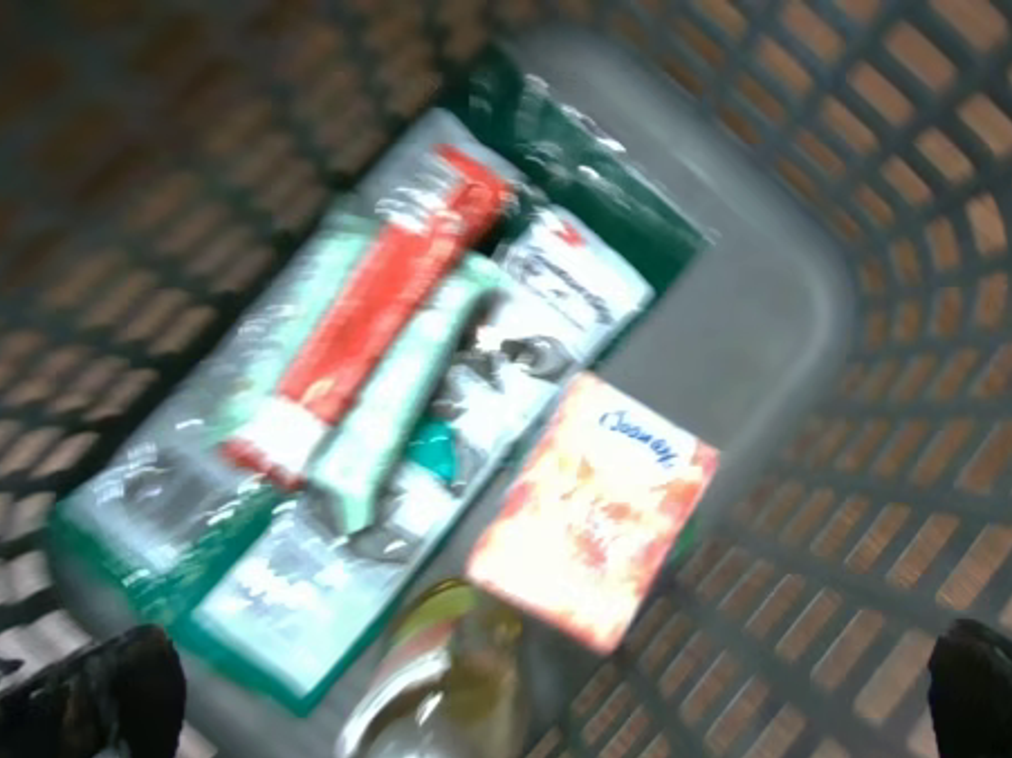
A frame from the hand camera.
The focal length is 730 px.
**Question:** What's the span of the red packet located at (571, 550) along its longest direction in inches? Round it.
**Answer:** 3 inches

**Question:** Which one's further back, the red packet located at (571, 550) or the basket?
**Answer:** the basket

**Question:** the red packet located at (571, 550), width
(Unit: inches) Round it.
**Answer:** 2 inches

